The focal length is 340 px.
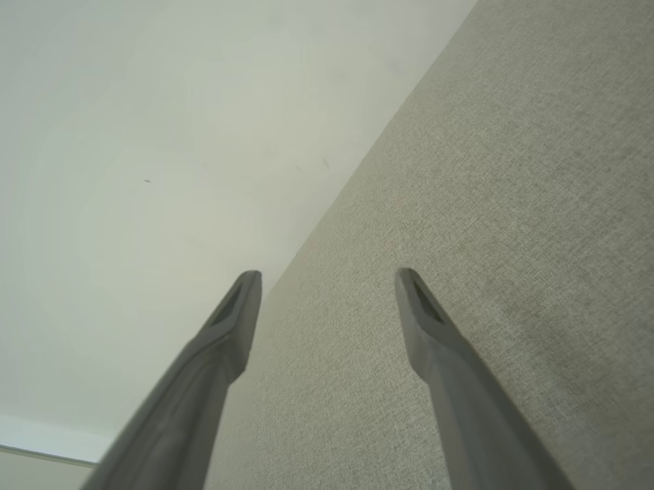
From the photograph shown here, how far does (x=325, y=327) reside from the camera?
0.948 ft

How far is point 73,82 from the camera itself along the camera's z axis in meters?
0.511

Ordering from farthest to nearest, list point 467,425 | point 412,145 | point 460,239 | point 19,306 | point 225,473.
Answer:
point 19,306
point 225,473
point 412,145
point 460,239
point 467,425

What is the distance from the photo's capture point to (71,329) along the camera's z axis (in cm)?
79.4

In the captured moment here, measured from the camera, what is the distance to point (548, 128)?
6.79 inches

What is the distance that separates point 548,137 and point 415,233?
0.313 feet

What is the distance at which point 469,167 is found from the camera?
0.215 metres

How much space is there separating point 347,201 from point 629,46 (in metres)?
0.269

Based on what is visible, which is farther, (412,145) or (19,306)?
(19,306)

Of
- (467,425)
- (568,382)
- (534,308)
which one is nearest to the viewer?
(467,425)

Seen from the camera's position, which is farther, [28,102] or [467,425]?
[28,102]

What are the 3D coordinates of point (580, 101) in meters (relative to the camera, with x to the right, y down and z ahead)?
(0.127, -0.073, 0.163)

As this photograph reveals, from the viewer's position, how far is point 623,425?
0.100m

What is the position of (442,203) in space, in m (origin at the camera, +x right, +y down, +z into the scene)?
(0.078, -0.028, 0.222)

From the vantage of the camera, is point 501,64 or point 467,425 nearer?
point 467,425

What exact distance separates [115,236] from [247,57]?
16.70 inches

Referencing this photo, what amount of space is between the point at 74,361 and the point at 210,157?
0.699 meters

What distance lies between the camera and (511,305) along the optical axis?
150mm

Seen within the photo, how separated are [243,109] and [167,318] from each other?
521 millimetres

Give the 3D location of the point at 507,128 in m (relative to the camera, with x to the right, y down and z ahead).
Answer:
(0.109, -0.070, 0.200)

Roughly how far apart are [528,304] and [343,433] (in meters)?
0.144

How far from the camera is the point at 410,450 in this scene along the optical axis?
0.539 ft

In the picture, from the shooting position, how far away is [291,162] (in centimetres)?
59.9
